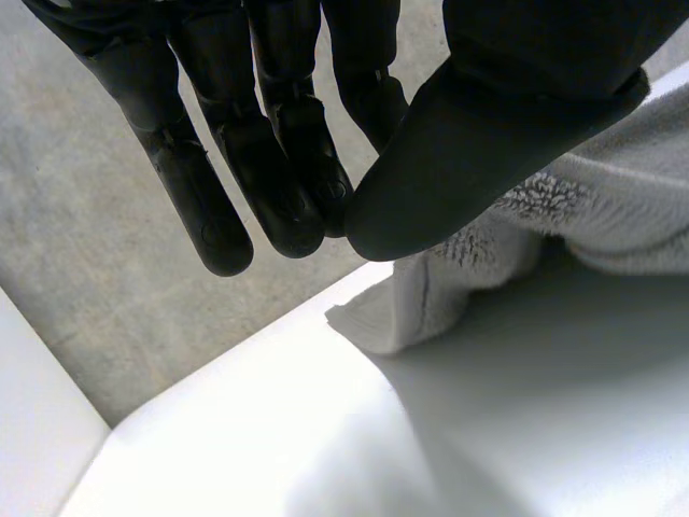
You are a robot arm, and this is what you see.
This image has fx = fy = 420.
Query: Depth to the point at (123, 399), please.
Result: 60.1cm
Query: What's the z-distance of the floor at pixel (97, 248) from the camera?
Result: 57.9cm
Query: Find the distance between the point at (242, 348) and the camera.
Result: 58.9cm
